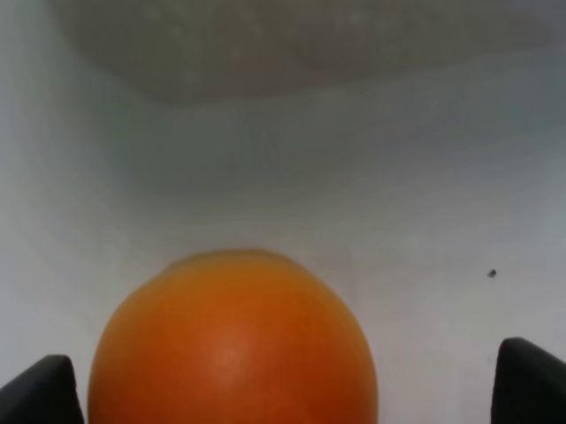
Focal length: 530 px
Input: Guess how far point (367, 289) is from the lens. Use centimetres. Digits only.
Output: 14.6
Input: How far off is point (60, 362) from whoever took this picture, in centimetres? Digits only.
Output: 10.4
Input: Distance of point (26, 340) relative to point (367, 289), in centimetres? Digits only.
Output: 9.1
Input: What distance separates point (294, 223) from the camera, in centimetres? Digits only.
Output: 14.1
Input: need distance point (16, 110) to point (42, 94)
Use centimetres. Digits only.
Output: 0.8
